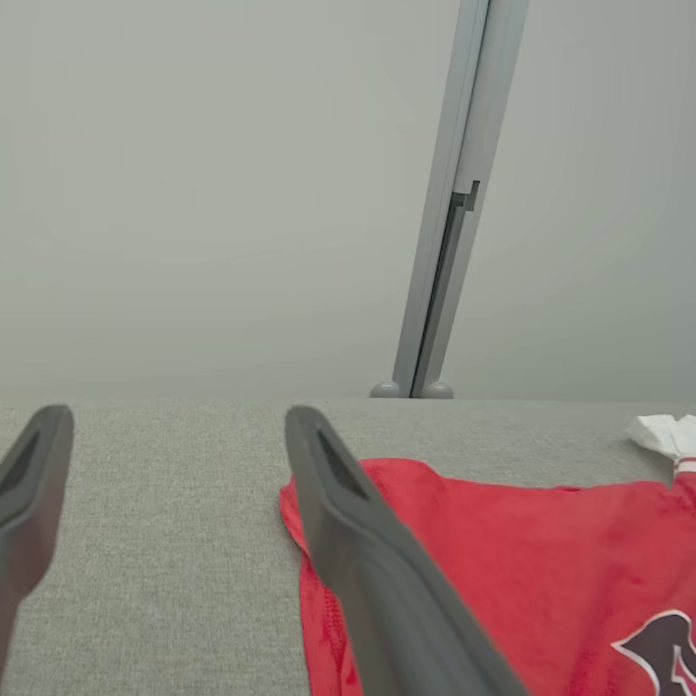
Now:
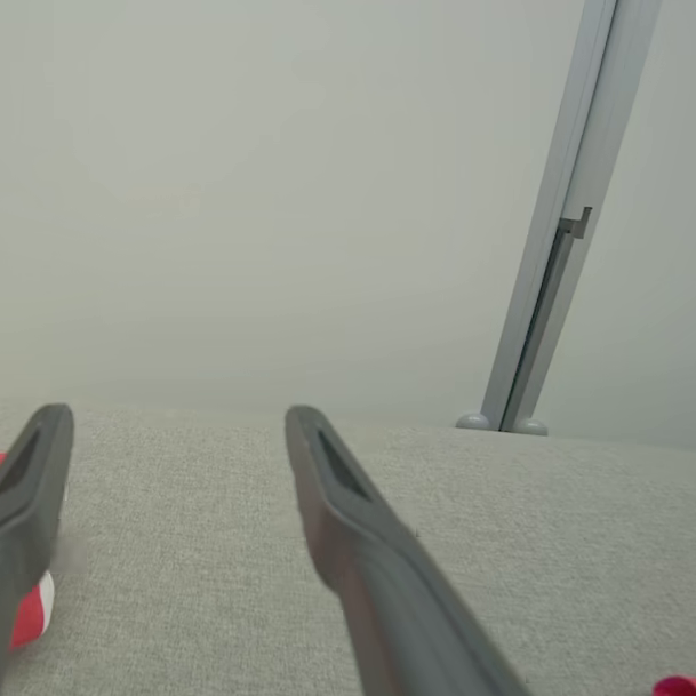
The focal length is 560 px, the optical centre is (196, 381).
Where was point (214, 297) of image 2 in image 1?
[132, 285]
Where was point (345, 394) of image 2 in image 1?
[267, 372]
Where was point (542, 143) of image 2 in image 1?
[432, 121]
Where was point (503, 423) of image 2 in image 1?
[413, 388]
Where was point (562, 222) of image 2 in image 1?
[454, 196]
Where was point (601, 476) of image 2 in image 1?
[494, 432]
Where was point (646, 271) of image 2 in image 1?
[532, 238]
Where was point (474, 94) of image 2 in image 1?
[367, 76]
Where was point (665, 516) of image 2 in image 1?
[549, 465]
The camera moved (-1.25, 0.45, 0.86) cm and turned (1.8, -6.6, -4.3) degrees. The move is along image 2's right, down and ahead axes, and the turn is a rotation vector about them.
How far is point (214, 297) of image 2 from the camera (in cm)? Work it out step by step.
Match in image 1: (132, 285)
Lens distortion: small
Without the rotation = (132, 285) rotated by (-1.8, 6.6, 4.3) degrees = (204, 301)
Parallax in x = 204 - 214 = -10 px
Pixels from centre = 204 - 196 = 8 px
Depth = (focal length × move right - pixels from centre × move ahead) / parallax = (560 × (-1.25) - 8 × 0.86) / (-10) = (-700 - 6.88) / (-10) = -706.88 / (-10) = 70.7 cm
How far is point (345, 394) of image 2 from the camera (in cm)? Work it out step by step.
Match in image 1: (267, 372)
Lens distortion: small
Without the rotation = (267, 372) rotated by (-1.8, 6.6, 4.3) degrees = (334, 398)
Parallax in x = 334 - 345 = -11 px
Pixels from centre = 334 - 196 = 138 px
Depth = (focal length × move right - pixels from centre × move ahead) / parallax = (560 × (-1.25) - 138 × 0.86) / (-11) = (-700 - 118.68) / (-11) = -818.68 / (-11) = 74.4 cm
